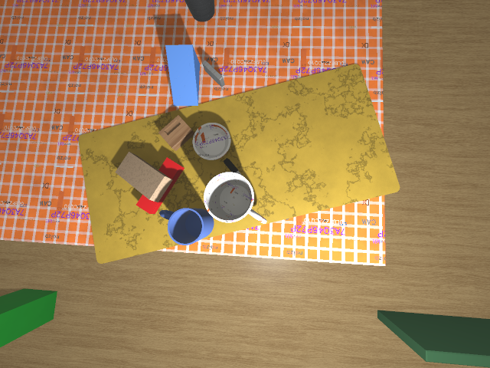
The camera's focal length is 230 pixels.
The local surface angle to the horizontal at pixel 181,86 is 31 degrees.
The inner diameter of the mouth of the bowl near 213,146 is 3.0 in.
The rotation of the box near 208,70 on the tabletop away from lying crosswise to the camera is 46 degrees.
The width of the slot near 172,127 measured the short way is 0.6 in.
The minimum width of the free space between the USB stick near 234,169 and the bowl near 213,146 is 0.4 in.
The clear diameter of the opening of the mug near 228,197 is 3.2 in.
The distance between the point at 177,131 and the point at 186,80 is 4.7 in.
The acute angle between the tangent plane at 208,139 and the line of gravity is 90 degrees.
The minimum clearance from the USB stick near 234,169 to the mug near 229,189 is 0.4 in.
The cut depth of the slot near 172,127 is 0.2 in.
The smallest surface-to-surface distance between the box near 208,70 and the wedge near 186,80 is 0.5 in.
